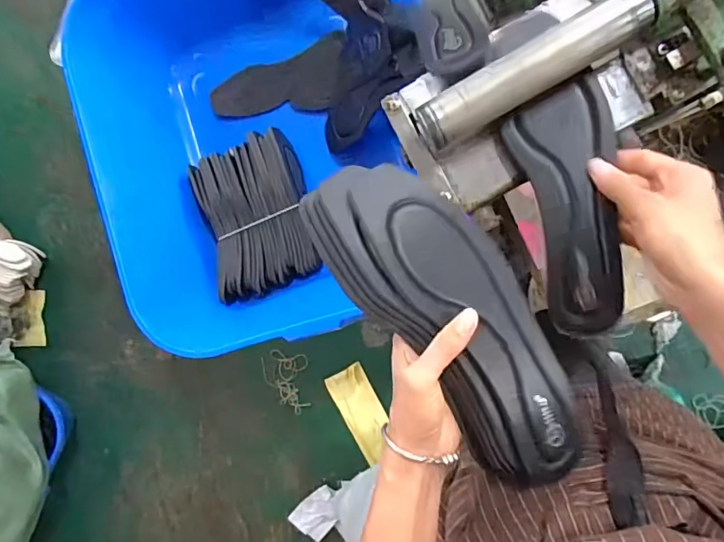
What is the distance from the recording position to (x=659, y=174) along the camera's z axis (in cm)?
35.3

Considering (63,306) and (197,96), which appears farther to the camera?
(63,306)

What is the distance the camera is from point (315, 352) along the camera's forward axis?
1.380 meters

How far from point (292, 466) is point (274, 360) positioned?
307 mm

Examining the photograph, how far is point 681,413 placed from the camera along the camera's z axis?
0.525 meters

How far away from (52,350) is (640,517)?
157.0 cm

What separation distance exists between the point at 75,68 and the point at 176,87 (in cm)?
15.1

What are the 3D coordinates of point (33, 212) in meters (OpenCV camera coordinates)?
(-0.985, -0.175, 1.468)

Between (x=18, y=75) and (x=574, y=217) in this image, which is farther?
(x=18, y=75)

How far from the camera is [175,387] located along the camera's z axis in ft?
4.610

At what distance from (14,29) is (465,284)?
5.616 feet

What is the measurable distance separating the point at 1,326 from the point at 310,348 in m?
0.876

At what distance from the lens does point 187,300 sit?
779mm

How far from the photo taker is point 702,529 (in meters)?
0.337

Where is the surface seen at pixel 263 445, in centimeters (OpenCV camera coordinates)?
(-28.0, 49.8, 140.0)

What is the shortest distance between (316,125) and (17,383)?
1042 millimetres

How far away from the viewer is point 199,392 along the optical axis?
1.401 metres

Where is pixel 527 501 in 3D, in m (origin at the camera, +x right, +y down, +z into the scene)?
(0.122, 0.170, 0.361)

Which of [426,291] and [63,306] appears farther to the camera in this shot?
[63,306]

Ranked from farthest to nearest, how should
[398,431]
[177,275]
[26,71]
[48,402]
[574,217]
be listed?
[26,71] → [48,402] → [177,275] → [574,217] → [398,431]

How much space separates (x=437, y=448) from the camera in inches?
13.44

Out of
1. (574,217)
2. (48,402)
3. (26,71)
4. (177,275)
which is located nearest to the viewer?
(574,217)

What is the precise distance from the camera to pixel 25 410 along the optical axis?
4.080 feet
